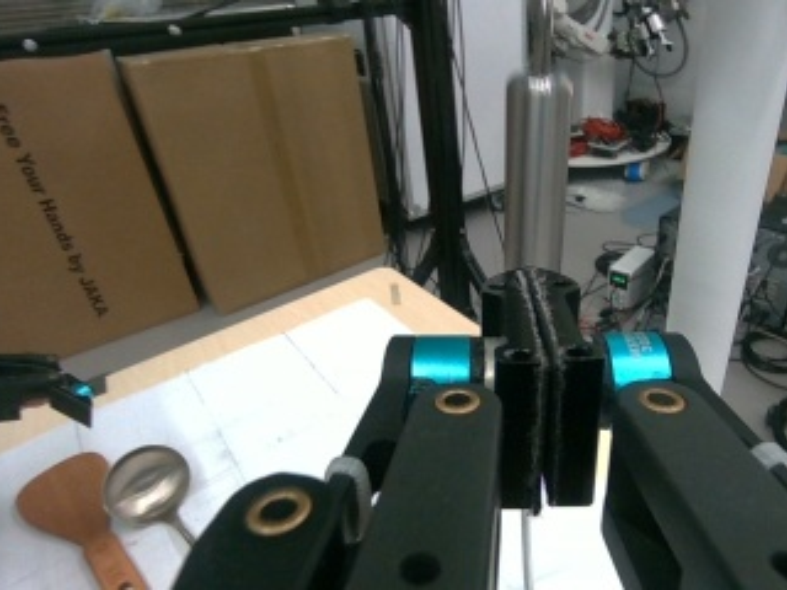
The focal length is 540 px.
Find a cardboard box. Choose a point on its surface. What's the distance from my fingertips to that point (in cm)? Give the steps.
Where the fingertips would meet: pixel (512, 325), depth ≈ 11.2 cm
Cardboard box: pixel (247, 104), depth ≈ 182.9 cm
Ahead = object depth − fingertip depth = 182.9 − 11.2 = 171.7 cm
Right of the fingertips ≈ -77.6 cm
Down from the fingertips ≈ -65.7 cm
Total distance = √(ahead² + right² + down²) = √(171.7² + (-77.6)² + (-65.7)²) = 199.5 cm
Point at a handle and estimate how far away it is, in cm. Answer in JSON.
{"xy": [109, 546], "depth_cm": 46.0}
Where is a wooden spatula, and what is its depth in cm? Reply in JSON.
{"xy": [57, 497], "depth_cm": 51.0}
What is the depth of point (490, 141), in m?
2.57
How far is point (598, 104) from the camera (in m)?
3.17
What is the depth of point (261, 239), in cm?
204.0
